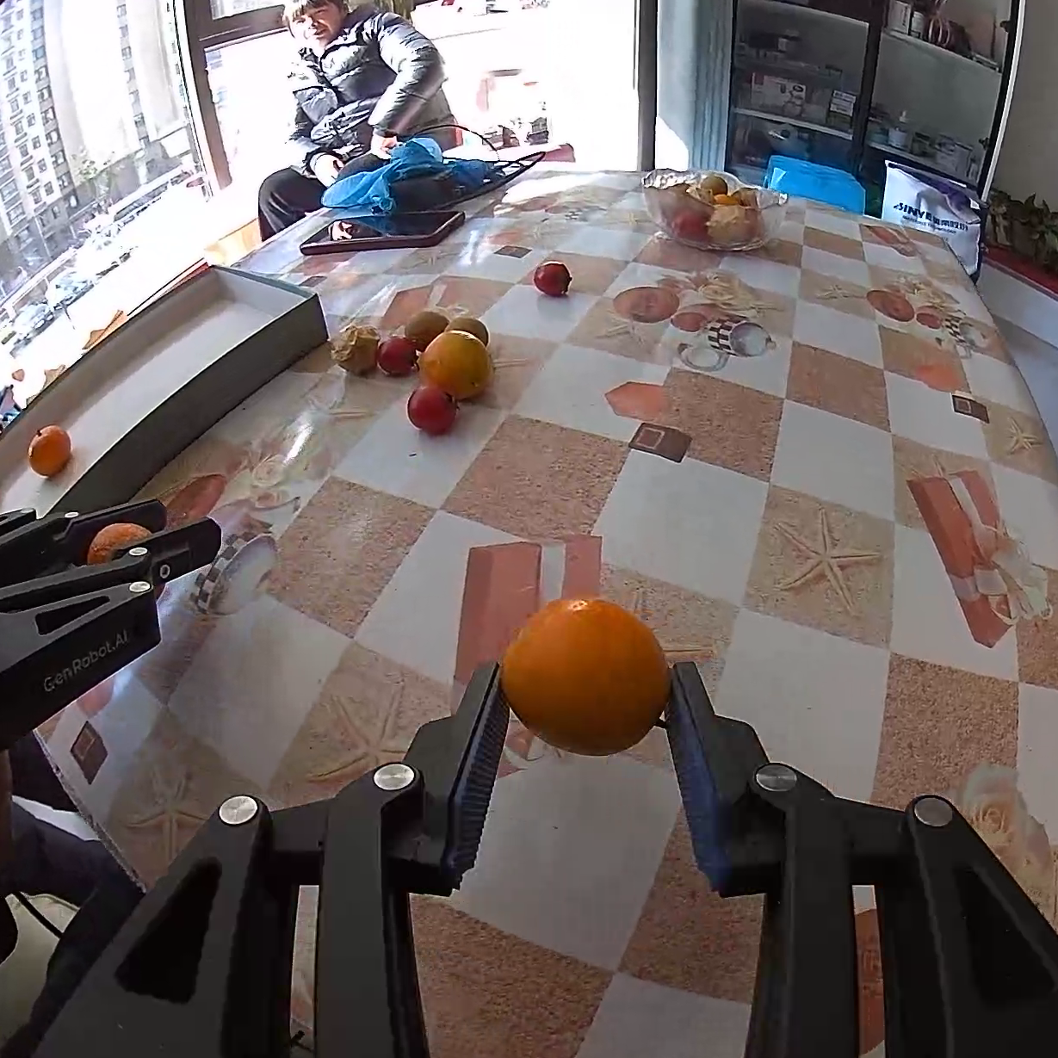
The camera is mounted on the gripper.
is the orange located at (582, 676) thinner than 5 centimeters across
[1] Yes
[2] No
1
